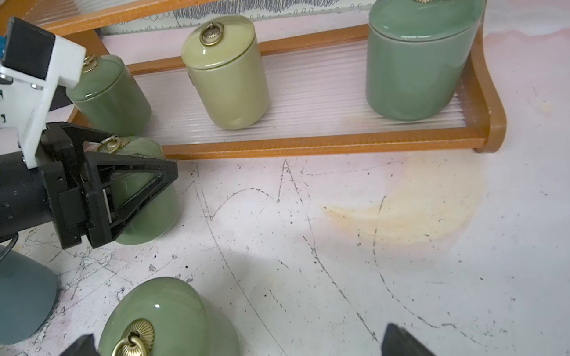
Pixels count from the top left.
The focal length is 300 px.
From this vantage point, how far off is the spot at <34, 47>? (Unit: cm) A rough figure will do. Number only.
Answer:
17
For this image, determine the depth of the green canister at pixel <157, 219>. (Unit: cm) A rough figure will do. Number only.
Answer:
27
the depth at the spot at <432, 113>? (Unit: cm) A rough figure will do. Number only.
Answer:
30
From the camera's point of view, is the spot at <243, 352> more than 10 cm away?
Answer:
yes
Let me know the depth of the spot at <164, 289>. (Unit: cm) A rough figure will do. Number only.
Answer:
18
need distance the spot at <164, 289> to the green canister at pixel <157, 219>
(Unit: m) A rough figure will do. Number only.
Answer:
0.10
